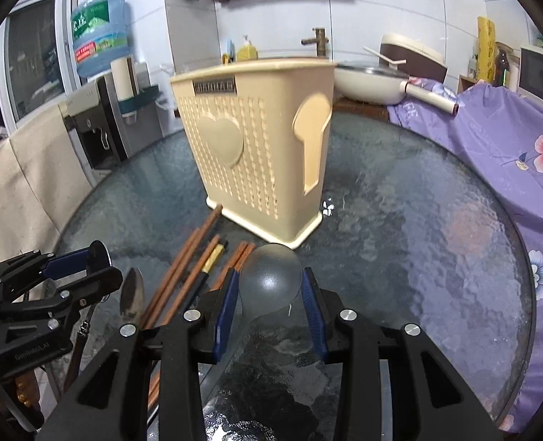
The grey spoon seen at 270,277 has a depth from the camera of 13.1 cm.
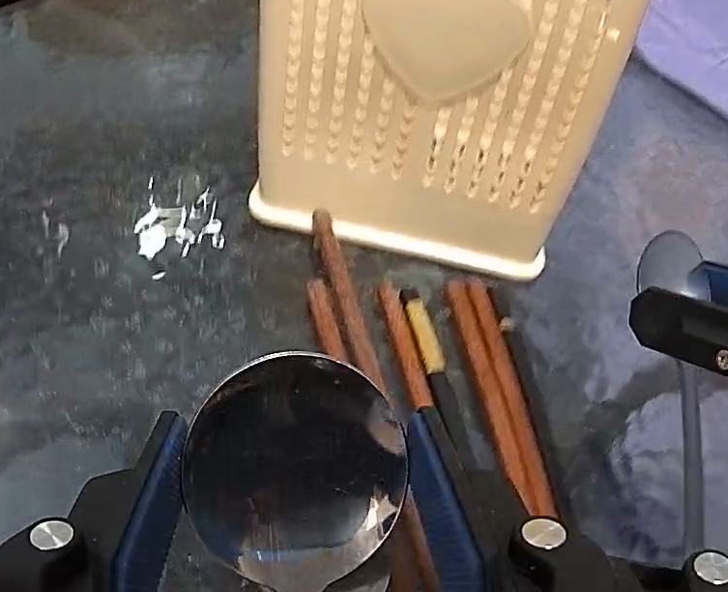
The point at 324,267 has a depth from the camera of 24.2 cm.
